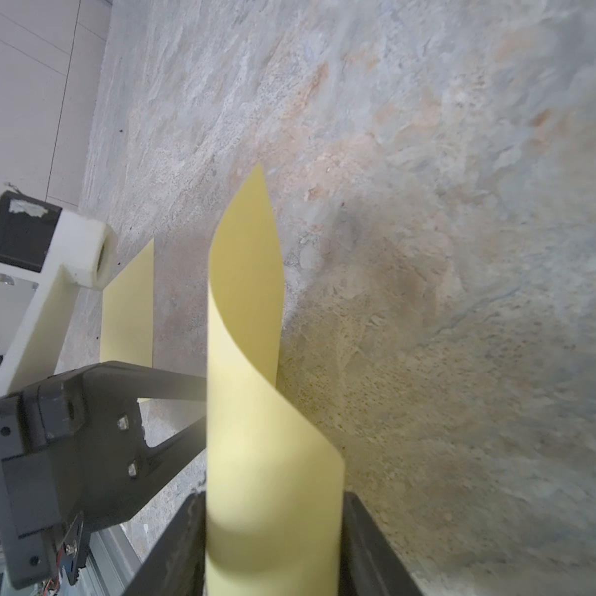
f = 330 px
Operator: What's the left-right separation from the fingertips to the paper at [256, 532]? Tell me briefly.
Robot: Should be 0.3cm left.
